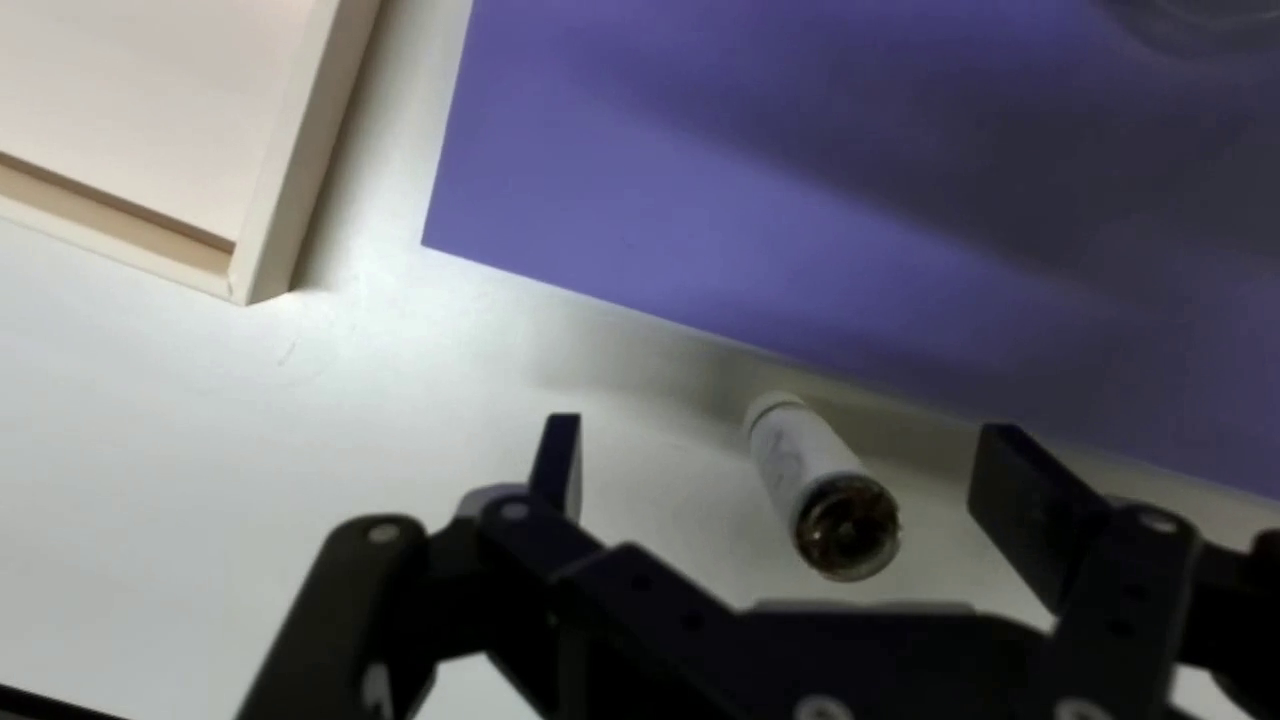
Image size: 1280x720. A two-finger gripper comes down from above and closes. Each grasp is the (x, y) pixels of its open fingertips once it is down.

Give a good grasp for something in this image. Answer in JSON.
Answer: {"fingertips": [[737, 526], [891, 426]]}

